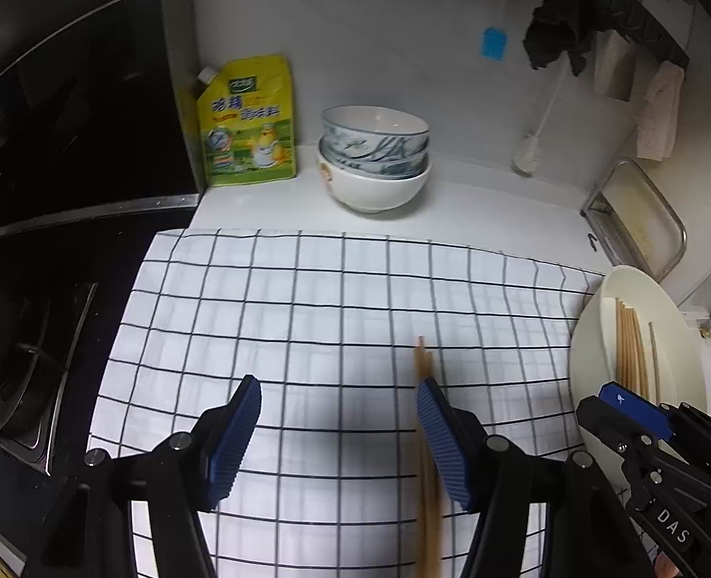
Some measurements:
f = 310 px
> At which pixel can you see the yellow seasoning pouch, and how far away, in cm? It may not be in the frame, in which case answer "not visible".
249,124, 34.7cm
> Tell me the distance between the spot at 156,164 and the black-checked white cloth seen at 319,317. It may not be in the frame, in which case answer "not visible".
29.1cm
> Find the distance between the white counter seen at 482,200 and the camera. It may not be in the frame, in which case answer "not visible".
44.3cm
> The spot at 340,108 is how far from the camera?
32.7cm
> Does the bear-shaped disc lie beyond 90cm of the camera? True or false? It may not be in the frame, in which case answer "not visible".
not visible
